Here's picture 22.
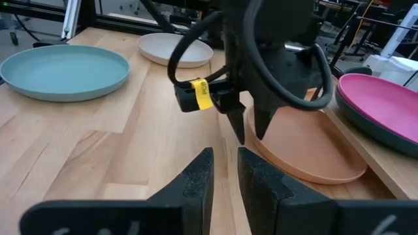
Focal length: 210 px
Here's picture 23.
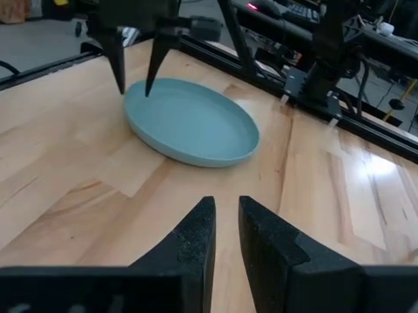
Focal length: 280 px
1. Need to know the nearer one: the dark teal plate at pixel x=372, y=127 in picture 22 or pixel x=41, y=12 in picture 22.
dark teal plate at pixel x=372, y=127 in picture 22
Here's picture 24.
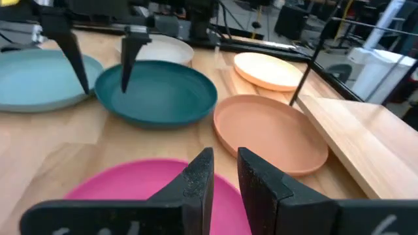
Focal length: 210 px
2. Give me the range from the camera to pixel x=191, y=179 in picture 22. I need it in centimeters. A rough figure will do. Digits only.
7
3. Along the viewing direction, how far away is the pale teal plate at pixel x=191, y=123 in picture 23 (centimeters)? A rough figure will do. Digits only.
39
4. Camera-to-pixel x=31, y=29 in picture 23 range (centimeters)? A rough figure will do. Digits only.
213
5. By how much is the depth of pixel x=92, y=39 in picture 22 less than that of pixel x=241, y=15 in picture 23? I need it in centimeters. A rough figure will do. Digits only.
46
